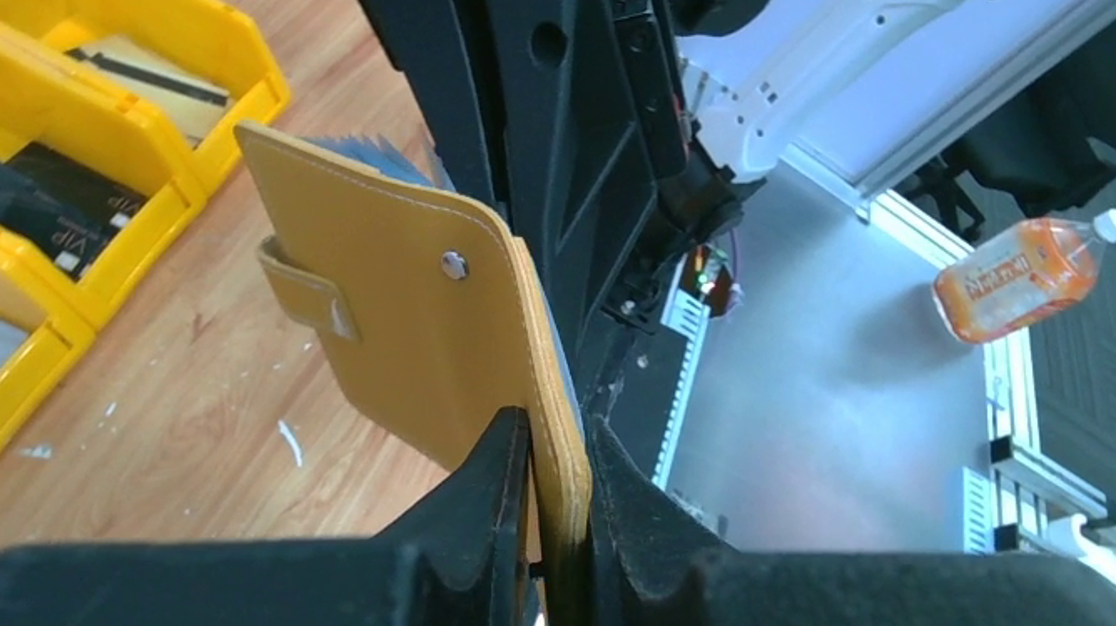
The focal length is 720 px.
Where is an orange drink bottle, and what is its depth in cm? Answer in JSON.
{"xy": [1029, 272], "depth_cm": 77.4}
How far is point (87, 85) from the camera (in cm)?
43.7
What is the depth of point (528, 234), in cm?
16.0
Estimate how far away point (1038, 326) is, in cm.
274.0
